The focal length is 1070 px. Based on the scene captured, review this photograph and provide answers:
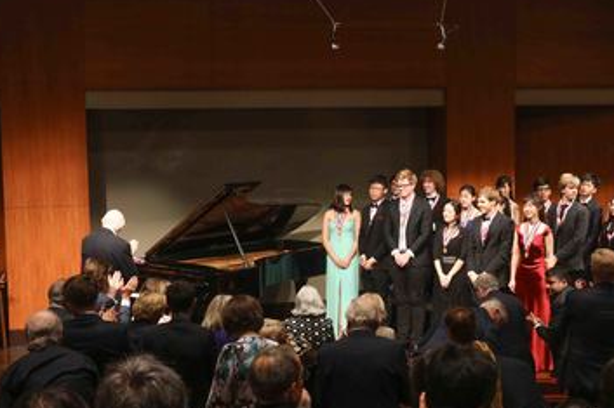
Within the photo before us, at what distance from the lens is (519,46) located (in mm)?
11518

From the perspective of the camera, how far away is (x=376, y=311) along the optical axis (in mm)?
4861

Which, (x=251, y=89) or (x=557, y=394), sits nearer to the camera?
(x=557, y=394)

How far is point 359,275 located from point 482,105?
287 centimetres

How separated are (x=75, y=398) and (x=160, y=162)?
8991 mm

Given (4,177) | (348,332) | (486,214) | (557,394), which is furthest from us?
(4,177)

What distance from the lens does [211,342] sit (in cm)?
522

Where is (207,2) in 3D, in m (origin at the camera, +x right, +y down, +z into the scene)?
(-0.99, -2.02, 10.84)

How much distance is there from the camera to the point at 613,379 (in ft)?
9.64

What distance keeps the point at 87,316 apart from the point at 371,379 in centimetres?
149

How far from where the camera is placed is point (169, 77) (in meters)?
10.8

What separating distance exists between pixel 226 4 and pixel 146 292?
5644 millimetres

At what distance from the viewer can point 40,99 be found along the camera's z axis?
10524 millimetres

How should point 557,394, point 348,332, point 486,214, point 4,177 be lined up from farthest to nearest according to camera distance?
point 4,177 → point 486,214 → point 557,394 → point 348,332

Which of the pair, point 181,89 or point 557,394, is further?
point 181,89

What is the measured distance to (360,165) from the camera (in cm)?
1213

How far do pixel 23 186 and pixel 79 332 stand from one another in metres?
5.60

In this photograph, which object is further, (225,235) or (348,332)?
(225,235)

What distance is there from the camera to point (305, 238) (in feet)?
39.2

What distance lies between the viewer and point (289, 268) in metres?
9.81

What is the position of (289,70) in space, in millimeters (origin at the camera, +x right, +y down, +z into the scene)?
(-176, -1372, 11036)

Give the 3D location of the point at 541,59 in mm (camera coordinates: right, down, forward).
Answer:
(2558, -1576, 11560)

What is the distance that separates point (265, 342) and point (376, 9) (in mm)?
7160
